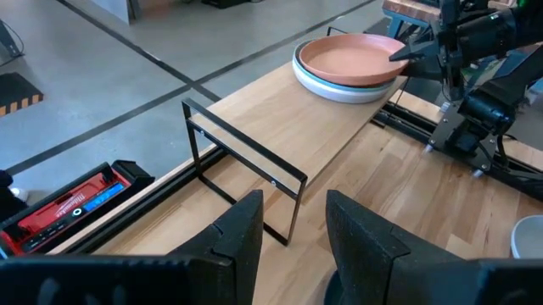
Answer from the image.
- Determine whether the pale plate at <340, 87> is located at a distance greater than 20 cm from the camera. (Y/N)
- Y
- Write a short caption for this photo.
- A robot workspace with a stack of plates and a black metal rack on a wooden surface.
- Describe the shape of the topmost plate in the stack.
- It is round, with a shallow raised rim.
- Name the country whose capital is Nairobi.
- Kenya
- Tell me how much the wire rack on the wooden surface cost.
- I can't tell from the photo what the rack cost.
